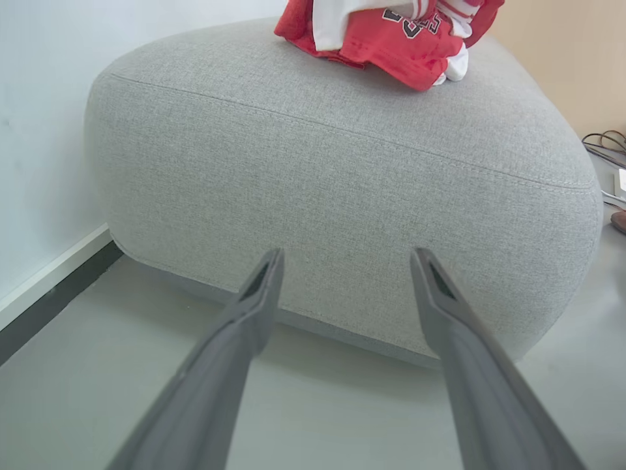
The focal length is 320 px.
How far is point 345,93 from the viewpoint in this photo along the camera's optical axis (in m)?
0.283

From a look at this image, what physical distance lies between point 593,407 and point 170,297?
619 mm

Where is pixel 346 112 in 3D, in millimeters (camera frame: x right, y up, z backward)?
(29, 106, -273)

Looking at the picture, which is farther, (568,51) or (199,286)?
(568,51)

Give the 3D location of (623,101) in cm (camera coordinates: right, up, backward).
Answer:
(111.8, 48.3, -101.5)

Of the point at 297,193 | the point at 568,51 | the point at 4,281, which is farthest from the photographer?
the point at 568,51

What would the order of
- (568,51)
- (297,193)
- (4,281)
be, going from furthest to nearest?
1. (568,51)
2. (4,281)
3. (297,193)

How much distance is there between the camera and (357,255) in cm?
28.9

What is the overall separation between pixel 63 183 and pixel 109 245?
0.384ft

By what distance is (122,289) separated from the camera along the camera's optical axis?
0.499 metres

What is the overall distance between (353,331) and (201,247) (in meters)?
0.187

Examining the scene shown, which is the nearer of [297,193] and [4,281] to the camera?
[297,193]

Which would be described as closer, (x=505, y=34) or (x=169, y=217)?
(x=169, y=217)

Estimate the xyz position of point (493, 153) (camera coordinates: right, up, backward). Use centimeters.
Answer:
(14.8, 6.8, -25.0)

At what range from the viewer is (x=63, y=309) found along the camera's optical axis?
0.467 metres

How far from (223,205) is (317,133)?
0.367 feet

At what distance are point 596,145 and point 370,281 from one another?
1362 mm

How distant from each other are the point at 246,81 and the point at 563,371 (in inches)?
22.44

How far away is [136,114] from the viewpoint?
306 millimetres

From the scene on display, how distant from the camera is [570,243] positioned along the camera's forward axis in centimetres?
24.7

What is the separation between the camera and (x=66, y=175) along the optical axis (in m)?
0.438

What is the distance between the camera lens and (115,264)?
0.532 meters

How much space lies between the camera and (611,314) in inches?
20.41
